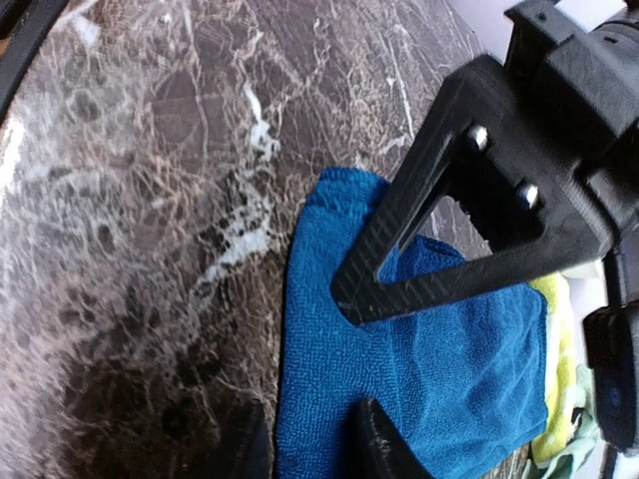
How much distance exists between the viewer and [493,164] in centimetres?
8.1

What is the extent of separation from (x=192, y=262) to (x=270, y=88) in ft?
0.26

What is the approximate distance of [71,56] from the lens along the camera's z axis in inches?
3.07

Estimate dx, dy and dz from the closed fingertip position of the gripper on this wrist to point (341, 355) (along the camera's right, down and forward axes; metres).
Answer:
(0.009, -0.017, 0.004)

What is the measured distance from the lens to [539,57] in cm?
7.0

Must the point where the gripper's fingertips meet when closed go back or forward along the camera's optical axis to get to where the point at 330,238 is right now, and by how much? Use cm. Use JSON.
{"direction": "forward", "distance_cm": 2.2}

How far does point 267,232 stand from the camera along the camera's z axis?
0.375 ft

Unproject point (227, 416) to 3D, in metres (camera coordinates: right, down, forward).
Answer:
(-0.025, 0.052, 0.090)

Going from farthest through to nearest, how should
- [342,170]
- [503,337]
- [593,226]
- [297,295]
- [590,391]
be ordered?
[590,391] > [503,337] > [342,170] > [297,295] > [593,226]

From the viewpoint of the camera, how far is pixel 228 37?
120mm

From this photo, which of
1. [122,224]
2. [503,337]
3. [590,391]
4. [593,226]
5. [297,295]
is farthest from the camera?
[590,391]

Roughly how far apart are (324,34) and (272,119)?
7.9 centimetres

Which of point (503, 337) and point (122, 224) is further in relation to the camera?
point (503, 337)

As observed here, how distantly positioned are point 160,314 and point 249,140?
6.7cm

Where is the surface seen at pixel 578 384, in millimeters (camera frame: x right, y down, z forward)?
(298, 160, 275)

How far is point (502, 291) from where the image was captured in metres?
0.21

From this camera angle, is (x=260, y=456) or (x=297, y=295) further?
(x=297, y=295)

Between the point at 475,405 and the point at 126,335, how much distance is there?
171 mm

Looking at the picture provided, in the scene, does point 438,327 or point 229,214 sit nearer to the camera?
point 229,214

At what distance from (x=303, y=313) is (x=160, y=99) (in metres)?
0.08

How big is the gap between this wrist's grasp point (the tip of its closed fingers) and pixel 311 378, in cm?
1.2

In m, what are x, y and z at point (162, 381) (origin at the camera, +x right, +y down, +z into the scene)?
(-0.040, 0.038, 0.081)

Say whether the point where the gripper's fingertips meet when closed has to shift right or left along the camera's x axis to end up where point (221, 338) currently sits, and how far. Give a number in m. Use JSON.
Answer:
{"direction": "left", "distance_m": 0.027}

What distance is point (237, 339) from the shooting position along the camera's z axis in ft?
0.32

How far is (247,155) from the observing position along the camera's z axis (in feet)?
0.38

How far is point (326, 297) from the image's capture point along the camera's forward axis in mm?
105

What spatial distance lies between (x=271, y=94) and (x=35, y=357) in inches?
4.79
